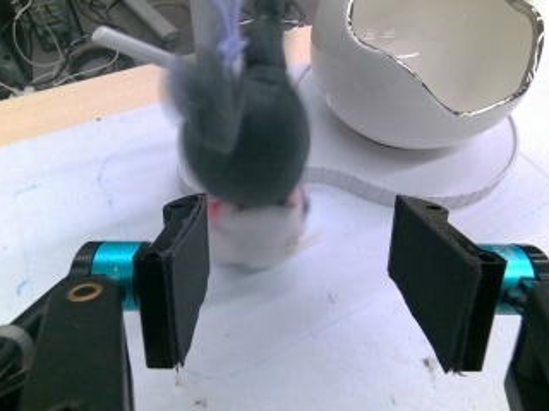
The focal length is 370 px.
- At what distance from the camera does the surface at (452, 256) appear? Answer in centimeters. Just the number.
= 8
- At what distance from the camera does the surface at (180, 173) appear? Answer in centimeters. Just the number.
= 23
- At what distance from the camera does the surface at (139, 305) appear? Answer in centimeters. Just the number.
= 7
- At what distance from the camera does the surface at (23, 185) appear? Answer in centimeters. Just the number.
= 23
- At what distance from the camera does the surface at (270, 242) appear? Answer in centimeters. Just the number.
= 19
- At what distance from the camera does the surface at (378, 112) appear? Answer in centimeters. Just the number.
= 21
